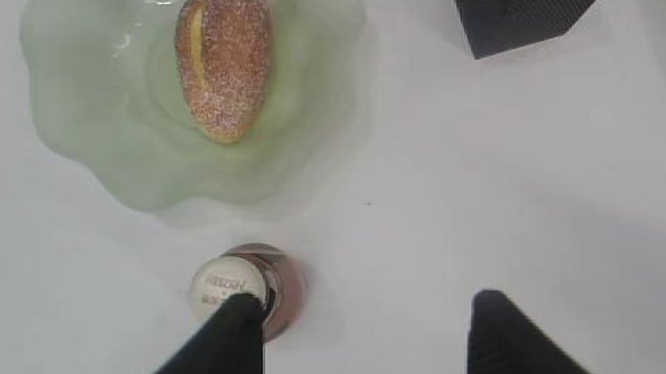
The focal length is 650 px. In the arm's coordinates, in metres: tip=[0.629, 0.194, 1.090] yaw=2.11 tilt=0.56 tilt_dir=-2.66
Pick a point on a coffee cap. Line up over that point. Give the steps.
Coffee cap: at (228, 280)
Where the gripper would land: (341, 308)
Error right in the picture ~ -0.051 m
Error up in the picture ~ 0.014 m
Picture right, in the arm's axes = (cos(yaw), sin(yaw)) = (cos(2.11), sin(2.11)) = (-0.513, 0.858)
Picture up, in the arm's axes = (-sin(yaw), cos(yaw)) = (-0.858, -0.513)
Move = error right * picture right + error up * picture up = -0.051 * (-0.513, 0.858) + 0.014 * (-0.858, -0.513) = (0.014, -0.051) m
Target = tip + move = (0.629, 0.194) + (0.014, -0.051) = (0.643, 0.143) m
Length of the move = sqrt(0.014**2 + (-0.051)**2) = 0.053 m
Already lined up (within 0.02 m)? 0.053 >= 0.02, so no
